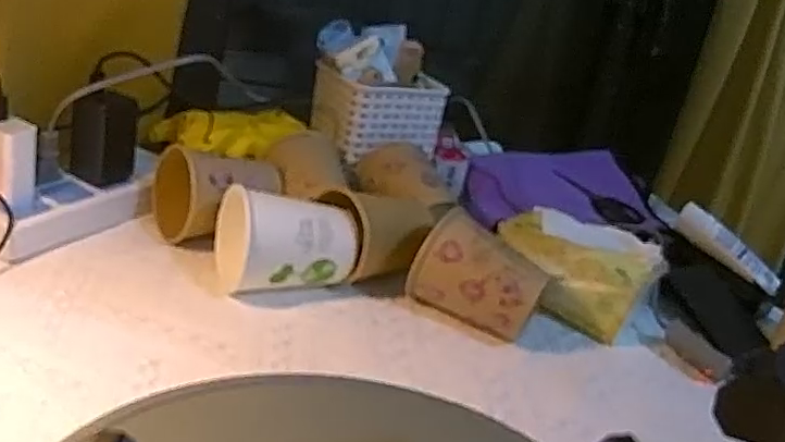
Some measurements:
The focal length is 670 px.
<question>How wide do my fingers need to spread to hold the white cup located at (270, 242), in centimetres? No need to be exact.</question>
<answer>I'd estimate 6 centimetres.</answer>
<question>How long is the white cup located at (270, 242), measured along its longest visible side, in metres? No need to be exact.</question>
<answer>Approximately 0.10 metres.</answer>
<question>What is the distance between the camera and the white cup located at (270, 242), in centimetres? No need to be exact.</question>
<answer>Its depth is about 42 centimetres.</answer>
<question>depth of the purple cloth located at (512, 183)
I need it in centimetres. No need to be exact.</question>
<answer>Around 63 centimetres.</answer>
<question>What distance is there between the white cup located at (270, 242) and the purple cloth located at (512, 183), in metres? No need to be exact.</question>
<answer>~0.31 metres</answer>
